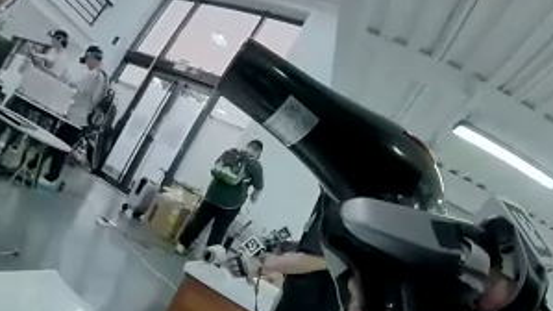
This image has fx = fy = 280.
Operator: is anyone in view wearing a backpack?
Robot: Yes, a person in the background has a green backpack on.
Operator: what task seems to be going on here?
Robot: Someone seems to be using a hand-held gripper to handle an object in a busy workspace.
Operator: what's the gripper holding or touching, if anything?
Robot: a black hair dryer
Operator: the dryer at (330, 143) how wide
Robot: Approximately 6.2 cm.
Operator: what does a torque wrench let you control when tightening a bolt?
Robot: how much torque is applied
